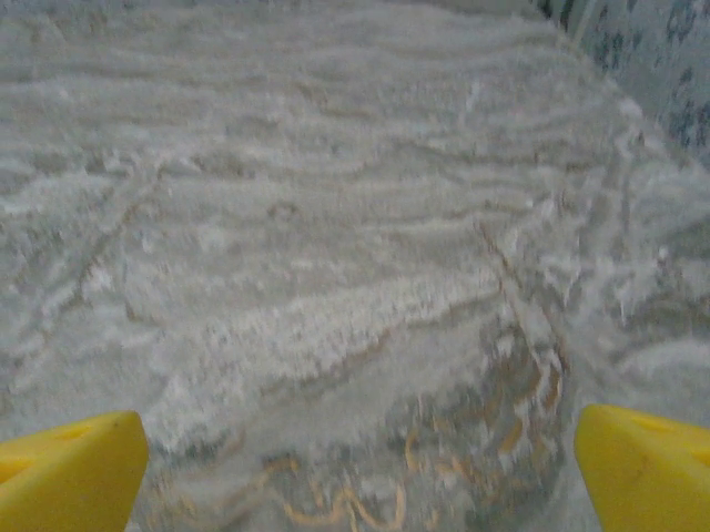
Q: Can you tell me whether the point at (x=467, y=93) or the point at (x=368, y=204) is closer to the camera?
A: The point at (x=368, y=204).
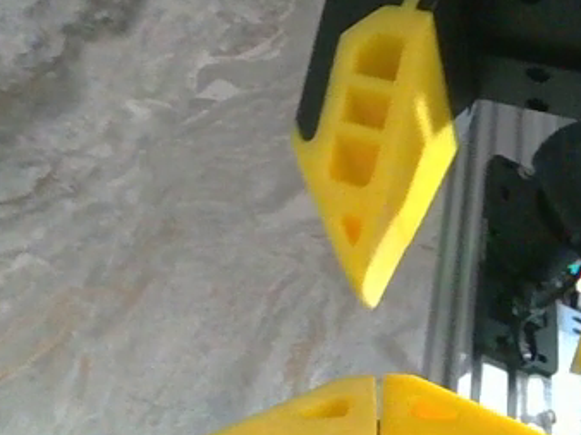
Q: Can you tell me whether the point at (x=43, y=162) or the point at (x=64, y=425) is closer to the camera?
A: The point at (x=64, y=425).
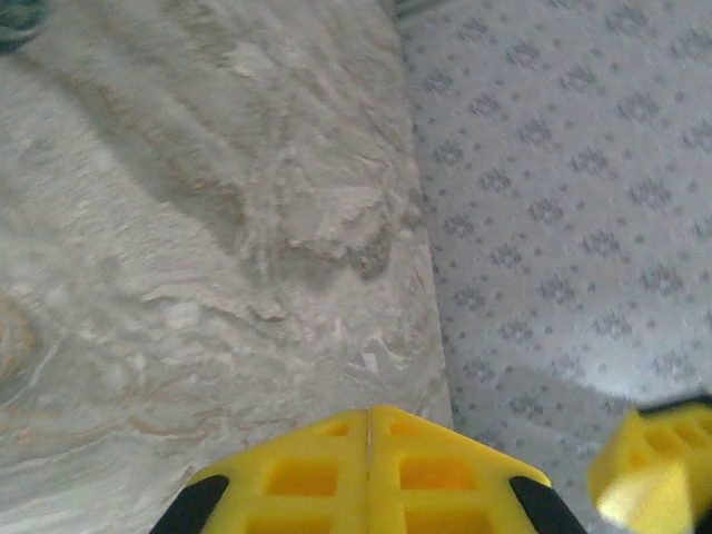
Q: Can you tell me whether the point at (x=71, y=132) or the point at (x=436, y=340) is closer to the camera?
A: The point at (x=71, y=132).
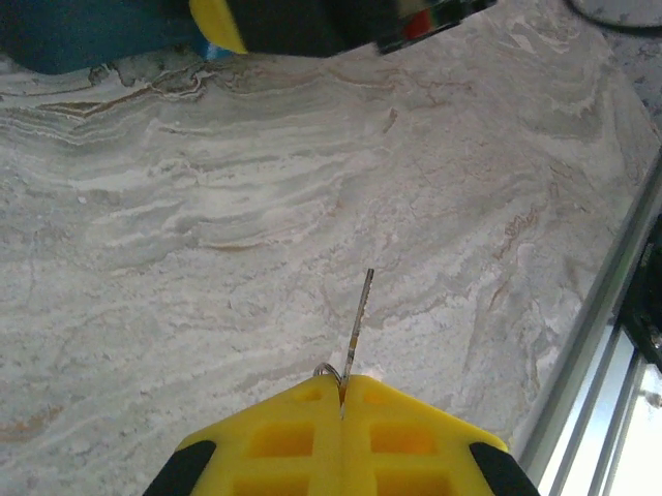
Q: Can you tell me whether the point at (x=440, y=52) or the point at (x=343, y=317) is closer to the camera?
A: The point at (x=343, y=317).
